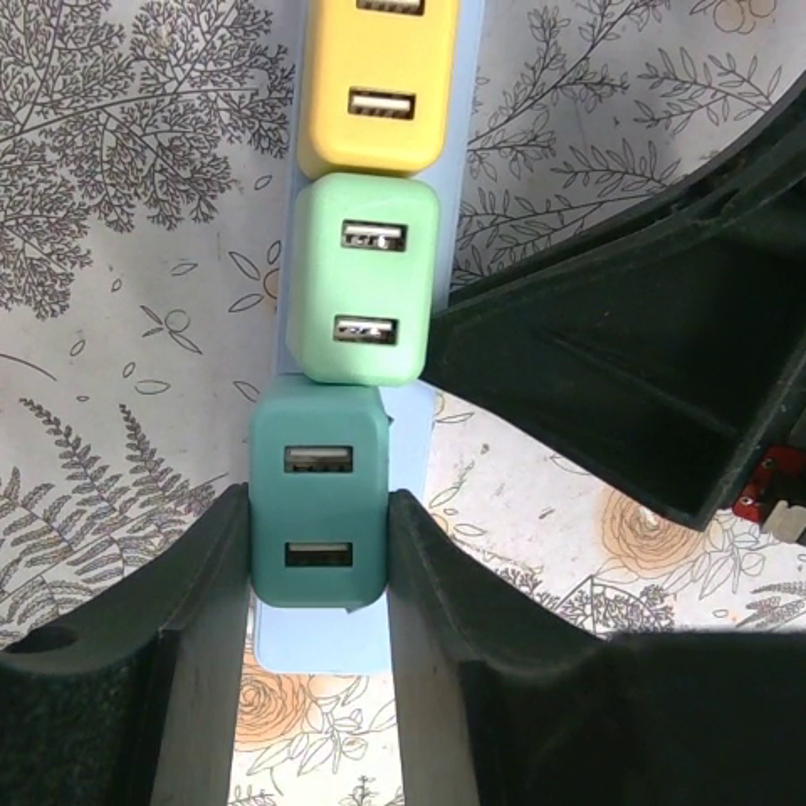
### Quick check: is the teal plug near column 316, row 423 less than 0.04 metres wide?
yes

### How do I get the teal plug near column 316, row 423 to the location of the light blue power strip near column 311, row 642? Answer in camera directions: left/right, up/down, forward/back. (in metres)
left 0.003 metres / down 0.064 metres / forward 0.077 metres

